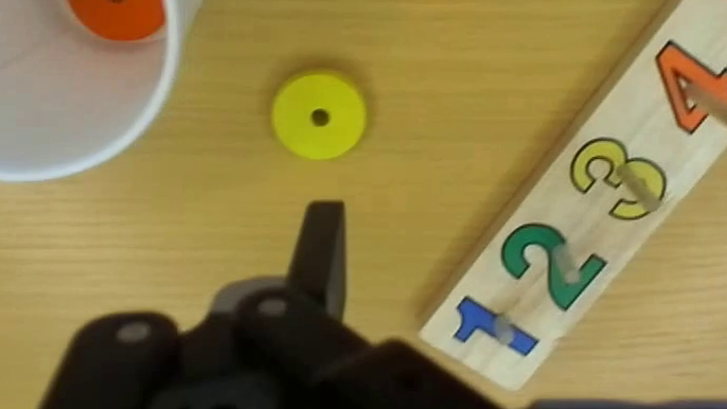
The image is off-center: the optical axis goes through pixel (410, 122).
Q1. Relative to the camera, what is the 3D location of the yellow disc? Give three values in mm along the axes x right, y down, z forward.
A1. [-36, -5, 309]

